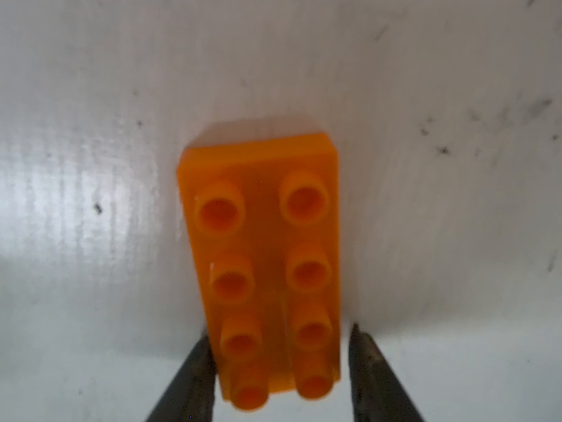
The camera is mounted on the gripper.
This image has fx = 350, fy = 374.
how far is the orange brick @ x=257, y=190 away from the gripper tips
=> 0.051 m
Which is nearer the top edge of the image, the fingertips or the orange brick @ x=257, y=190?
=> the orange brick @ x=257, y=190
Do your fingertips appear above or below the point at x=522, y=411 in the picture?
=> above
